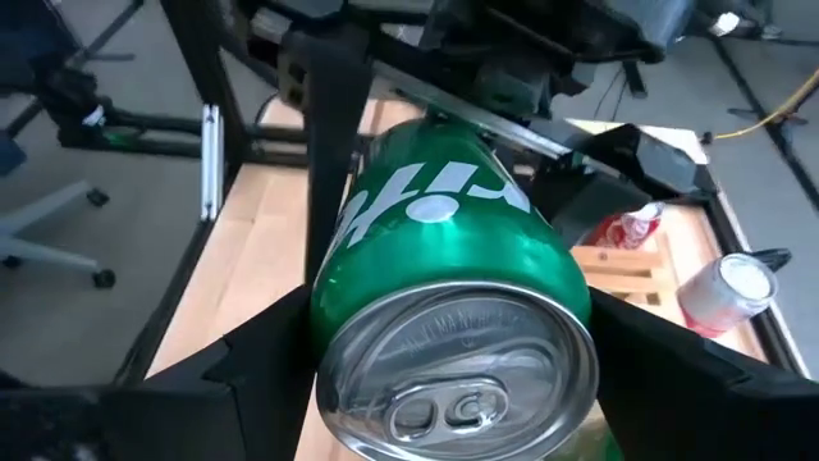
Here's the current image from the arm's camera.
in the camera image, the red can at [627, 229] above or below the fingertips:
Above.
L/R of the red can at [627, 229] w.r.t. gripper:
Right.
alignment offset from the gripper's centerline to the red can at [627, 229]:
Right: 23.0 centimeters, then down: 11.1 centimeters.
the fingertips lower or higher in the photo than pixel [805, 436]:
Higher.
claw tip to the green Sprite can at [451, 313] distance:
3.2 centimeters.
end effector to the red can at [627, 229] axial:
35.0 centimeters.
